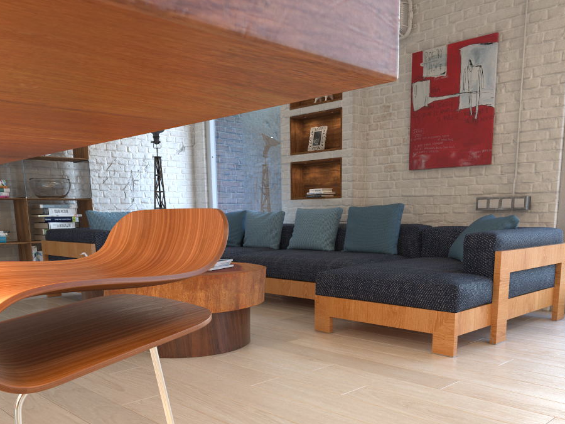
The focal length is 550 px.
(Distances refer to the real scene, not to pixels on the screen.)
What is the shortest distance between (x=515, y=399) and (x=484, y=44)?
3136 millimetres

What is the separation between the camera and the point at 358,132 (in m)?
5.24

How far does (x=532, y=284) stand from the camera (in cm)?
339

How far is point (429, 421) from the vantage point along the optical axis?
6.23ft

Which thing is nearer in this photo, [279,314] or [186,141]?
[279,314]

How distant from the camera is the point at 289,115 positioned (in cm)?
579

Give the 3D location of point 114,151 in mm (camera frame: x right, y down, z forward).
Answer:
(-1923, -675, 6570)

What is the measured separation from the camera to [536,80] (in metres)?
4.20

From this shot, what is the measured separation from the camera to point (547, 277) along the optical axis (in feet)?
11.7

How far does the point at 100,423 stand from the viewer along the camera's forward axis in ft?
6.32

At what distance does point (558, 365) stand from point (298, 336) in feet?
4.82

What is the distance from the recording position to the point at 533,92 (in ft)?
13.8

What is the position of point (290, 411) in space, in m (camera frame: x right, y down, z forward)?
(0.03, 0.76, 2.02)

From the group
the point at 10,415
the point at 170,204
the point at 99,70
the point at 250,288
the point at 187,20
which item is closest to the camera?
the point at 187,20

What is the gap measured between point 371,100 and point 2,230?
3.73 m

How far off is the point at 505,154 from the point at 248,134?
10.4ft

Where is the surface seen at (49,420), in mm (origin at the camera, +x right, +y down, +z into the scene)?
(-881, 775, 1968)

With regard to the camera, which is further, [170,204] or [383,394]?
[170,204]

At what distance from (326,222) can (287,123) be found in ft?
4.51

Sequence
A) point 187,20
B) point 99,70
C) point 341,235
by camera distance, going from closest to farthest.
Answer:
point 187,20
point 99,70
point 341,235

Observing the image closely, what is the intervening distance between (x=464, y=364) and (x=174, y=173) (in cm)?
516

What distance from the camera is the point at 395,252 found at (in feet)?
14.2
